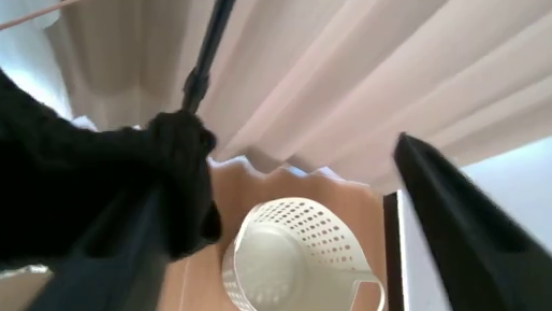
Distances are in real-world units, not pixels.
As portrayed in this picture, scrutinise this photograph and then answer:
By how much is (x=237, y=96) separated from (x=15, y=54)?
53.2 cm

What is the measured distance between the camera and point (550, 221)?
37.38 inches

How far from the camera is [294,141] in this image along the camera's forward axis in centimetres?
118.2

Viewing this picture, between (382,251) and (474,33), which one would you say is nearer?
(474,33)

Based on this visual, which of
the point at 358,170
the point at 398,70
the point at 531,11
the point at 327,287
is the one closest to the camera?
the point at 531,11

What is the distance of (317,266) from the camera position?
46.15 inches

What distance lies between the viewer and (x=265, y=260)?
3.819 feet

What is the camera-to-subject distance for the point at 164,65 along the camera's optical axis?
2.735ft

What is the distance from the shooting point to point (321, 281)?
112.9cm

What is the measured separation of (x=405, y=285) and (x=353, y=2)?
3.667 ft

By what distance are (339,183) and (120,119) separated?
92.3 centimetres

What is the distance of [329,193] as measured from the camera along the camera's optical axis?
150.6cm

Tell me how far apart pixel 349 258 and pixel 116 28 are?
0.91 meters

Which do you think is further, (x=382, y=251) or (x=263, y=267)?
(x=382, y=251)

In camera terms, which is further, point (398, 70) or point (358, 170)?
point (358, 170)

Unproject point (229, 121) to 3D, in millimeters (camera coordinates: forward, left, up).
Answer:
(1114, 147, 109)

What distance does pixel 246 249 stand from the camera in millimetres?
1163

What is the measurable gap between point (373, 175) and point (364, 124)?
45.8cm

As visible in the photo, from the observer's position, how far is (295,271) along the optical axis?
1185 mm

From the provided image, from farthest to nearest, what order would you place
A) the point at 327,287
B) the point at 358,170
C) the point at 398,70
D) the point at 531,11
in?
the point at 358,170, the point at 327,287, the point at 398,70, the point at 531,11

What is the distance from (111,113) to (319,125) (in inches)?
24.65

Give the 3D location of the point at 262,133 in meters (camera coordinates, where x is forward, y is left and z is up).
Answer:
(1.159, 0.043, 0.071)

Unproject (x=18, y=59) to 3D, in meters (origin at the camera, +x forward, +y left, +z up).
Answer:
(0.593, 0.447, 0.166)
